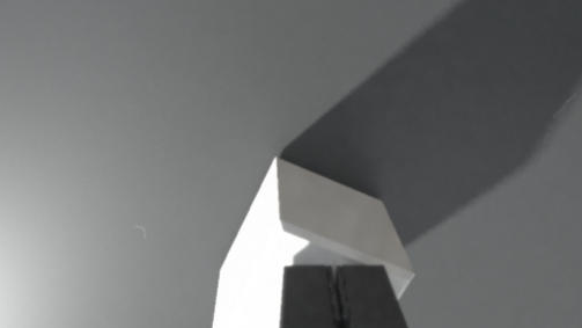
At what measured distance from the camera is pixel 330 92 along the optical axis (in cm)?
13.1

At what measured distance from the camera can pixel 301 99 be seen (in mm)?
131

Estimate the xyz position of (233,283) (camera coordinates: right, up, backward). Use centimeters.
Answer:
(-1.3, -2.8, -12.3)

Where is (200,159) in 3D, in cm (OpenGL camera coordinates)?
(-2.3, 0.1, -13.6)

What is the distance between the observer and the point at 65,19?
0.121m

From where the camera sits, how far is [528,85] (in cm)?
13.3

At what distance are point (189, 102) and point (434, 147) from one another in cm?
6.4

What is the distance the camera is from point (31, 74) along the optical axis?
0.413ft

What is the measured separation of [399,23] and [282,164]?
44 millimetres

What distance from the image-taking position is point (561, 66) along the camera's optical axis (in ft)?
0.431

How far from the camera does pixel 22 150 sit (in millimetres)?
133

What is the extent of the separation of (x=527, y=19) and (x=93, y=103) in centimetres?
10.6

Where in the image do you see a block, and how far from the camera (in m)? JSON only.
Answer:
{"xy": [296, 235], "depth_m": 0.105}

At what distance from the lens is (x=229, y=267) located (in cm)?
13.6

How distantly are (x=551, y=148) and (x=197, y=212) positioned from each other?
0.094 m
